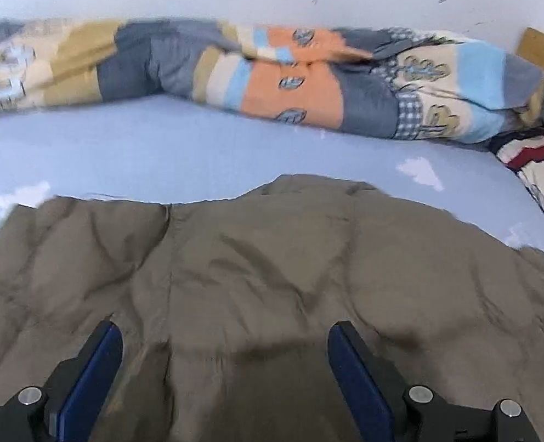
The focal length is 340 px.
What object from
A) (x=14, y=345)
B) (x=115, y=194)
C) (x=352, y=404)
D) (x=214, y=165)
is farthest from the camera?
(x=214, y=165)

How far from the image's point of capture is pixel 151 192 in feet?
1.247

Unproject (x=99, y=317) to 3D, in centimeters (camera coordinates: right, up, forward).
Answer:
(-8.2, -4.6, 14.2)

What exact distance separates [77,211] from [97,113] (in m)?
0.435

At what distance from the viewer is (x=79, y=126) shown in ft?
1.537

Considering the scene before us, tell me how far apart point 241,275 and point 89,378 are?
0.298 feet

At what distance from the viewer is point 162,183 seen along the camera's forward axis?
396mm

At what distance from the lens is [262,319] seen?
5.69 inches

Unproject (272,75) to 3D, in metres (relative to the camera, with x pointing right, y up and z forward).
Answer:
(0.007, 0.253, 0.551)

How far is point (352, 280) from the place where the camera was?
0.152 meters

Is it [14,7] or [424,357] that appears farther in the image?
[14,7]

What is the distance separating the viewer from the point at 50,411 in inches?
2.18

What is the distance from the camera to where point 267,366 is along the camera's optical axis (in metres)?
0.134

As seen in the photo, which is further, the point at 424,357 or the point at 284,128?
the point at 284,128

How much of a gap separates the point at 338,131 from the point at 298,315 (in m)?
0.493

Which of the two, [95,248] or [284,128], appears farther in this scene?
[284,128]

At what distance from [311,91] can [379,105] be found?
12.9 cm

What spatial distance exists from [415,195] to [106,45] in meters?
0.572

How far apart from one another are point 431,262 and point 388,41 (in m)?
0.670

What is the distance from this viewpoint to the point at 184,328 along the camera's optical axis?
5.67 inches

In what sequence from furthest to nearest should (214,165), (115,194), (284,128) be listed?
(284,128)
(214,165)
(115,194)

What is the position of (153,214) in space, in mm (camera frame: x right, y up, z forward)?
(-63, 4, 175)

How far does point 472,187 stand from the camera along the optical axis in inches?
21.65
